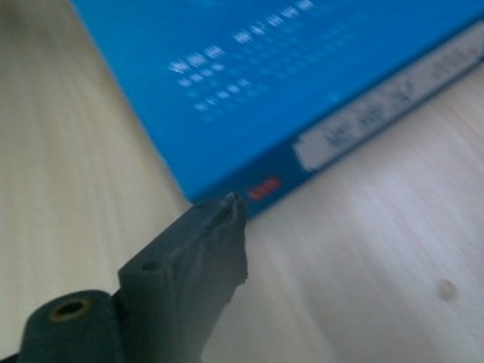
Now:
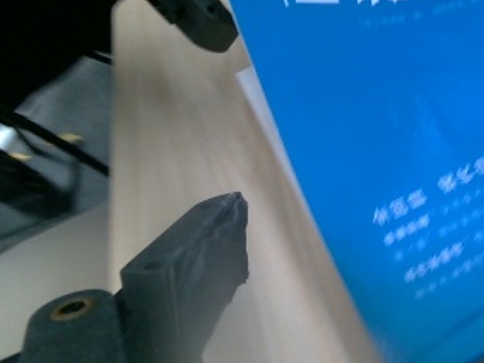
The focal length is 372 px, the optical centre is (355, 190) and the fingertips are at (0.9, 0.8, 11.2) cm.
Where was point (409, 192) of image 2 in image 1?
[203, 48]
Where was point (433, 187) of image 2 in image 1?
[229, 42]
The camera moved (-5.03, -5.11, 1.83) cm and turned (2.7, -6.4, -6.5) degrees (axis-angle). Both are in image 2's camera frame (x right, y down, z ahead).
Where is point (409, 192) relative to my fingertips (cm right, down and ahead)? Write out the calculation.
In image 1: (203, 48)
Lens distortion: small
Corrected for the turn = (203, 48) rotated by (-2.7, 6.4, 6.5) degrees = (267, 59)
Shift in x = 267 - 409 = -142 px
Pixels from centre = 267 - 355 = -88 px
Depth = (focal length * move right - pixels from centre * move ahead) / shift = (372 * (-5.03) - (-88) * 1.83) / (-142) = (-1871.16 - (-161.04)) / (-142) = -1710.12 / (-142) = 12.0 cm
Right of the camera = (x - centre x) * depth / focal length = (409 - 355) * 12.0 / 372 = 1.7 cm
Down from the camera = (y - centre y) * depth / focal length = (192 - 190) * 12.0 / 372 = 0.1 cm
From the fingertips = (right, down, depth) - fingertips = (1.7, 0.1, 12.0) - (0.9, 0.8, 11.2) = (0.8, -0.7, 0.8) cm
Would closing now pinch that exact spot? maybe
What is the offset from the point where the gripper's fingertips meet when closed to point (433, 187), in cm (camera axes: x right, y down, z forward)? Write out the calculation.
In image 1: (229, 42)
Lens distortion: small
Corrected for the turn = (229, 42) rotated by (-2.7, 6.4, 6.5) degrees = (291, 55)
Shift in x = 291 - 433 = -142 px
Pixels from centre = 291 - 355 = -64 px
Depth = (focal length * move right - pixels from centre * move ahead) / shift = (372 * (-5.03) - (-64) * 1.83) / (-142) = (-1871.16 - (-117.12)) / (-142) = -1754.04 / (-142) = 12.4 cm
Right of the camera = (x - centre x) * depth / focal length = (433 - 355) * 12.4 / 372 = 2.6 cm
Down from the camera = (y - centre y) * depth / focal length = (187 - 190) * 12.4 / 372 = -0.1 cm
From the fingertips = (right, down, depth) - fingertips = (2.6, -0.1, 12.4) - (0.9, 0.8, 11.2) = (1.7, -0.9, 1.2) cm
Would closing now pinch that exact spot? maybe
